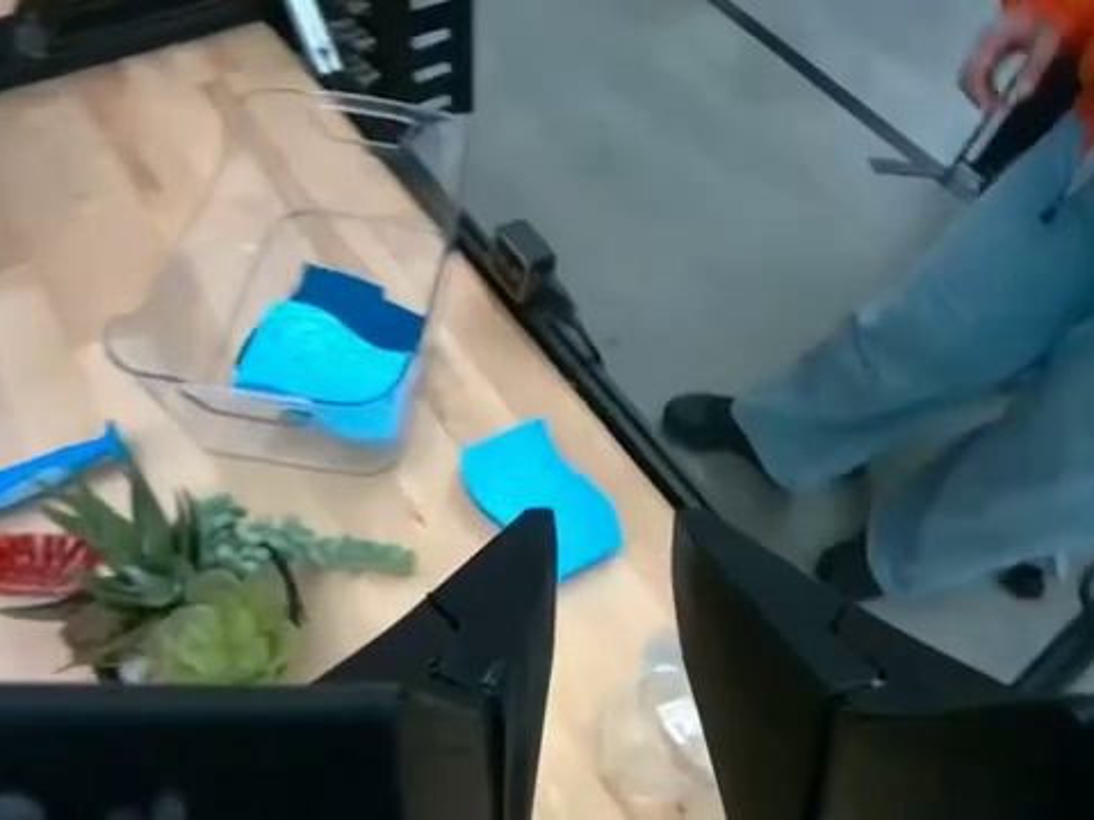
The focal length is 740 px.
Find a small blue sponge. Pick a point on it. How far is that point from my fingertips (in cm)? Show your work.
Where the fingertips would meet: at (617, 547), depth: about 11.0 cm
Small blue sponge: at (520, 477), depth: about 48.7 cm
Ahead = object depth - fingertip depth = 48.7 - 11.0 = 37.7 cm
Right of the fingertips: about -2.9 cm
Down from the fingertips: about 2.0 cm
Distance = sqrt(ahead^2 + right^2 + down^2) = sqrt(37.7^2 + (-2.9)^2 + 2.0^2) = 37.9 cm
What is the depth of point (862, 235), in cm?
174.2
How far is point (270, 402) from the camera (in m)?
0.466
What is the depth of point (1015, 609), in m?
1.270
